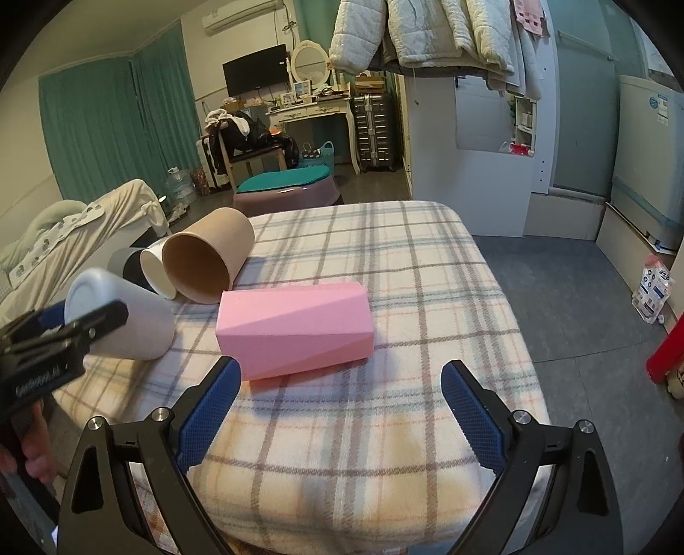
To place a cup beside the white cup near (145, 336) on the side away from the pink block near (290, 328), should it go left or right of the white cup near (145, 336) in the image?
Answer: left
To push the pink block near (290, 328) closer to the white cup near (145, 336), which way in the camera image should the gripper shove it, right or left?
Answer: left
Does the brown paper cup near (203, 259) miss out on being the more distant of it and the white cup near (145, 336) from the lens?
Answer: no
